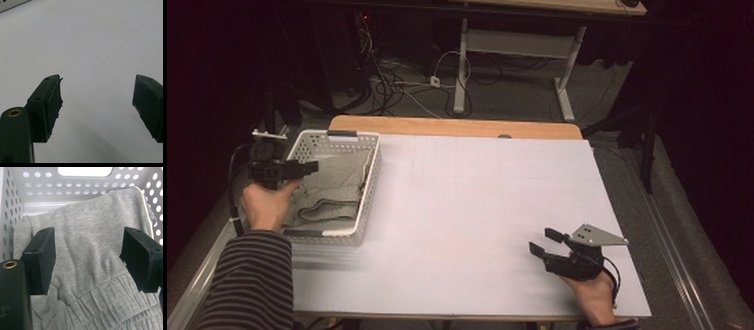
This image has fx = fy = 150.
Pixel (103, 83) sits 7in from the camera.
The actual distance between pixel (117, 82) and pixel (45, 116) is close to 5in.
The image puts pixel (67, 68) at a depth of 8in.
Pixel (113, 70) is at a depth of 8in.
